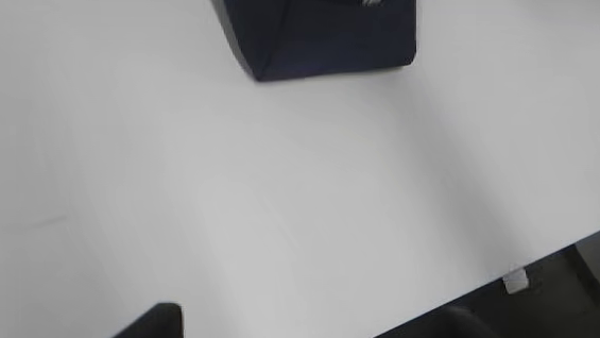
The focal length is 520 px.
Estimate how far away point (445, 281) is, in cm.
38.1
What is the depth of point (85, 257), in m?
0.347
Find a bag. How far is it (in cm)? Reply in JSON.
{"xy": [294, 32], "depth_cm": 36.1}
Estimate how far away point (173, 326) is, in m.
0.108
